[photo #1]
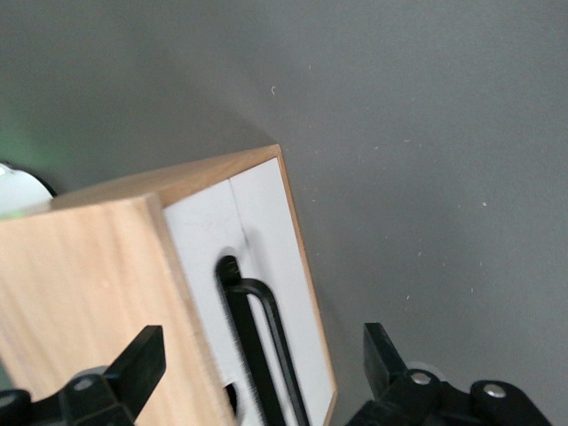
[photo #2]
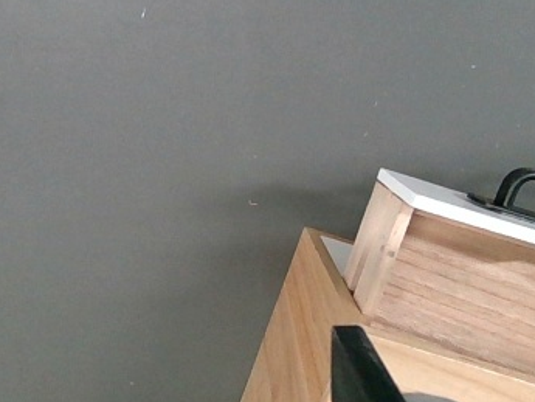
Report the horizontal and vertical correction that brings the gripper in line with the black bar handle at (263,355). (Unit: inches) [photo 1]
left: 0.4 / down: 2.6
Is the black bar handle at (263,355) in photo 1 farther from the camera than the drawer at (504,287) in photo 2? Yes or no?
No.
